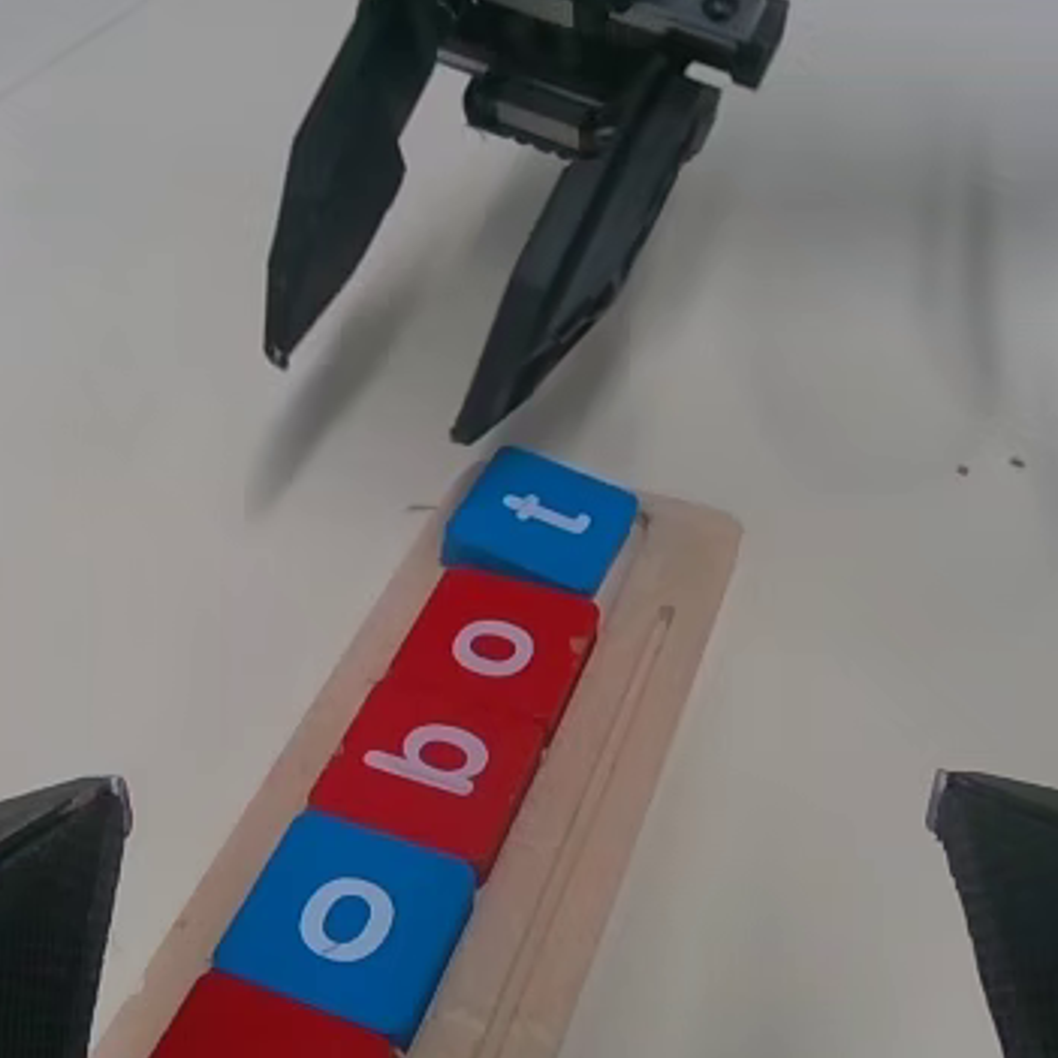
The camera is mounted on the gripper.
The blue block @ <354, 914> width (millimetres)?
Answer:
31
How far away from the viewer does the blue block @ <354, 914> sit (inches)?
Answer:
6.9
